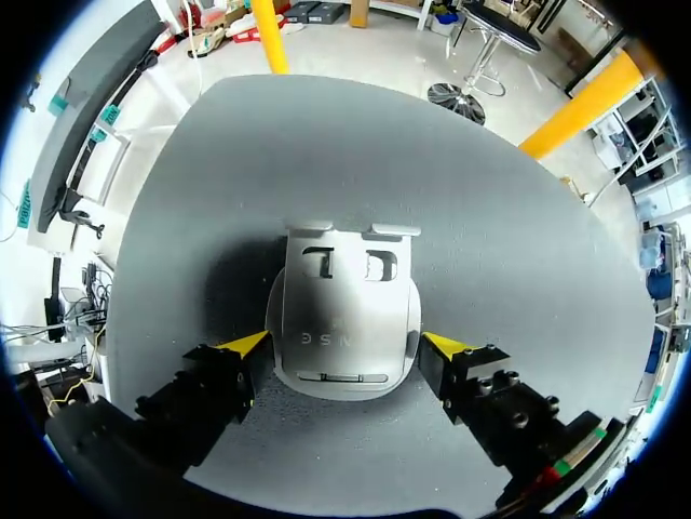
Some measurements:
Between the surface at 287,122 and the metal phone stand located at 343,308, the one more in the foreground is the metal phone stand located at 343,308.
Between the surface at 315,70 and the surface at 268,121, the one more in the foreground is the surface at 268,121.
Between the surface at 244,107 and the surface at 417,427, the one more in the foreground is the surface at 417,427.
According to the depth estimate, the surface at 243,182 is 12.6 centimeters from the camera.
